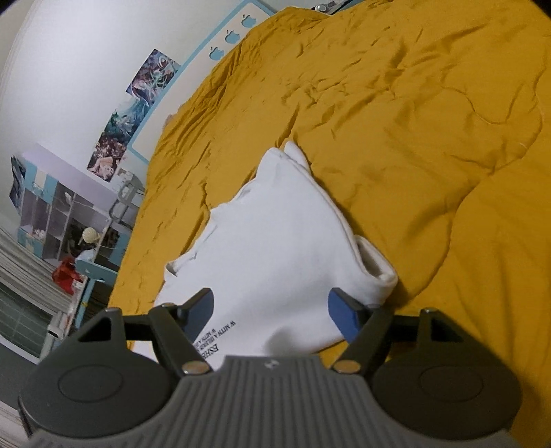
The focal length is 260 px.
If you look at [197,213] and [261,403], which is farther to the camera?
[197,213]

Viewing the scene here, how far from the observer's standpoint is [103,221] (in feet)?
7.072

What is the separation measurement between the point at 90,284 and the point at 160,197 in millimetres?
1590

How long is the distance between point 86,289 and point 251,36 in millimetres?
2580

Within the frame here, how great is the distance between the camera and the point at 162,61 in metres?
1.517

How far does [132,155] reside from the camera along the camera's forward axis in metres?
1.989

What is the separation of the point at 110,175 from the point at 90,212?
1.395ft

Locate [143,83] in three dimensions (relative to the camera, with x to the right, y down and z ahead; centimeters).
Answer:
(-104.9, -119.3, 160.8)

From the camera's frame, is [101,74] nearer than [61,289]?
Yes

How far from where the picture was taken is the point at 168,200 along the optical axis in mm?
1102

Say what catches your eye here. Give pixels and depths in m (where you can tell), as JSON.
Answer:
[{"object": "quilt", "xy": [430, 138]}, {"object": "blue chair", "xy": [90, 276], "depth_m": 1.419}]

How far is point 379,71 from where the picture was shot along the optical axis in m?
0.254

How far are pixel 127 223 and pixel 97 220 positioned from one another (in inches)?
20.94

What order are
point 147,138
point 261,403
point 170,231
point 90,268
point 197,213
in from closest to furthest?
point 261,403 < point 197,213 < point 170,231 < point 90,268 < point 147,138

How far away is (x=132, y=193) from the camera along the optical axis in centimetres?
193.1

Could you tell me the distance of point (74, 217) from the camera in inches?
87.59

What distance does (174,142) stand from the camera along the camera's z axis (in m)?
1.521

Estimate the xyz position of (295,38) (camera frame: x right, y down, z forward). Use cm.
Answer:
(9.3, -93.1, 98.1)
